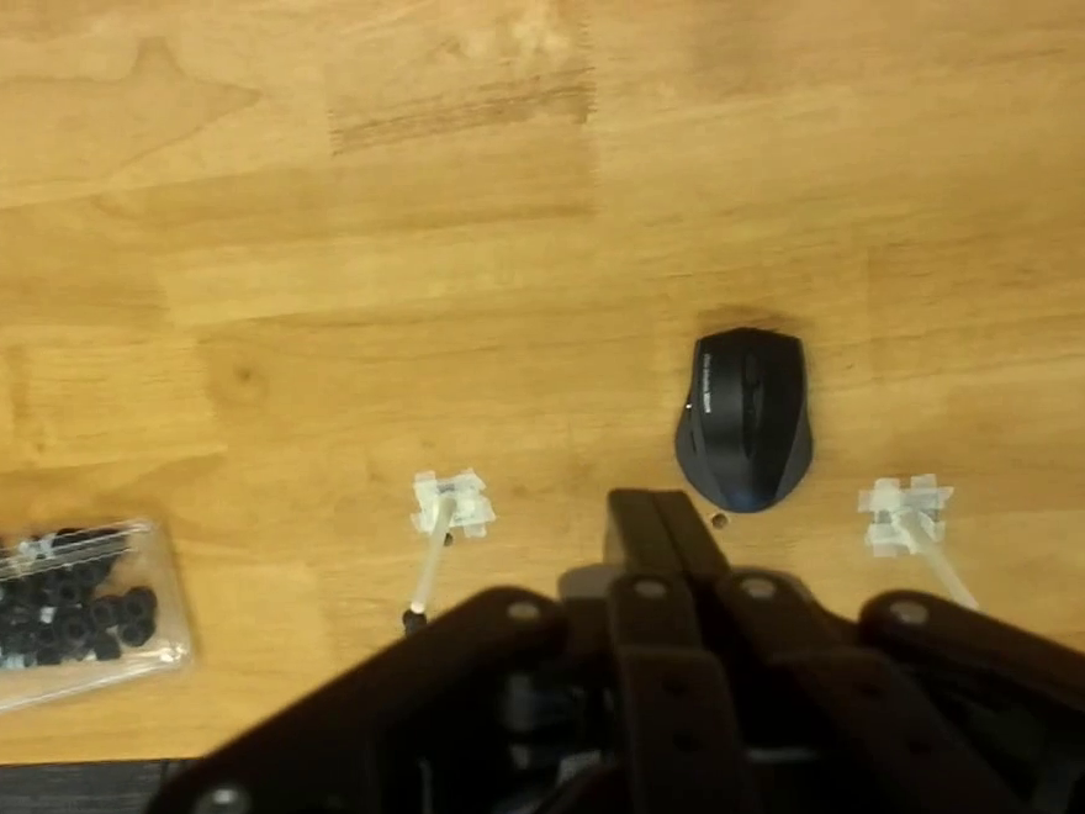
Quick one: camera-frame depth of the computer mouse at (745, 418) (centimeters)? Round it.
Approx. 48 cm.
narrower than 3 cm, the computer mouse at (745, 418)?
No.
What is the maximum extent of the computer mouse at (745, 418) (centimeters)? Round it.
Approx. 11 cm.
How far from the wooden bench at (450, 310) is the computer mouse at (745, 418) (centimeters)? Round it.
Approx. 17 cm.
